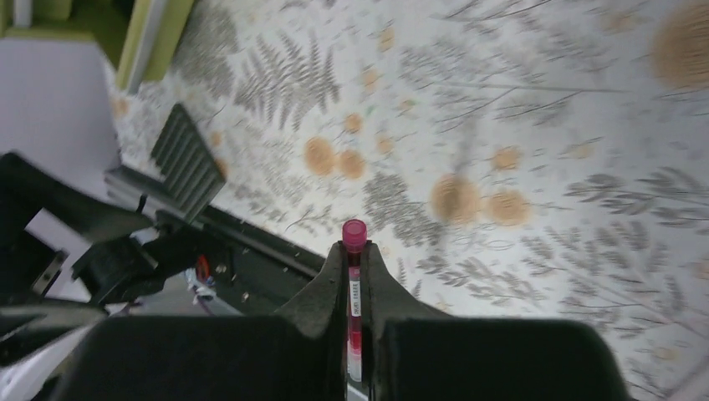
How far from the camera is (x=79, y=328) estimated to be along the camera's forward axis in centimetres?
25.9

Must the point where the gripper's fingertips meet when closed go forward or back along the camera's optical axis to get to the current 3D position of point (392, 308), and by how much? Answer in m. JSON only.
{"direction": "back", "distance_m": 0.070}

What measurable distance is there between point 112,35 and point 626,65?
0.538m

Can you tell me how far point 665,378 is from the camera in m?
0.245

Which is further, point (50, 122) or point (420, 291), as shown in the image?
point (50, 122)

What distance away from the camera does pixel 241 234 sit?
1.642 feet

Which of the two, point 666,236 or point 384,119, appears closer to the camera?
point 666,236

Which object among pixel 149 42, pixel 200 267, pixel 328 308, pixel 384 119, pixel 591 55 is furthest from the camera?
pixel 200 267

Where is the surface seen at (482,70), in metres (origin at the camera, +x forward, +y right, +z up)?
(0.257, 0.089, 0.096)

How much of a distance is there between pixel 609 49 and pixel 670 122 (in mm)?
54

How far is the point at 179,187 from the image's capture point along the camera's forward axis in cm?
53.4

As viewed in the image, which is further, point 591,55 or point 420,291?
point 420,291

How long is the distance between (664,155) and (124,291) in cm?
55.7

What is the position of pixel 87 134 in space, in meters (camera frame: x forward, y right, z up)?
(0.673, -0.509, 0.131)

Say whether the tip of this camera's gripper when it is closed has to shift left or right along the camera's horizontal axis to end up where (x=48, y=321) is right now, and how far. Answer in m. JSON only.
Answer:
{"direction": "left", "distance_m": 0.215}

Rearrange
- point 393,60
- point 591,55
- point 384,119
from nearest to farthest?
point 591,55
point 393,60
point 384,119

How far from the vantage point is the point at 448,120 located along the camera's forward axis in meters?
0.282

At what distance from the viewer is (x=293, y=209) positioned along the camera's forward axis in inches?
16.39

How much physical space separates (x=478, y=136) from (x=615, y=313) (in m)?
0.158

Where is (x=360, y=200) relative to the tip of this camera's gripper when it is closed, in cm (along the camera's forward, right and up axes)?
(20.6, 0.4, 2.2)

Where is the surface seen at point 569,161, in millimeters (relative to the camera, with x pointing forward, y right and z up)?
(242, 143, 29)

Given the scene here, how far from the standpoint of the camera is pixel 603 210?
0.783 ft

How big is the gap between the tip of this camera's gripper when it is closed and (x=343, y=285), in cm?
5.2

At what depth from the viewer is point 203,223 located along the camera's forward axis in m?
0.545

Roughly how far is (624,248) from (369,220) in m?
0.205

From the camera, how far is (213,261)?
0.545 meters
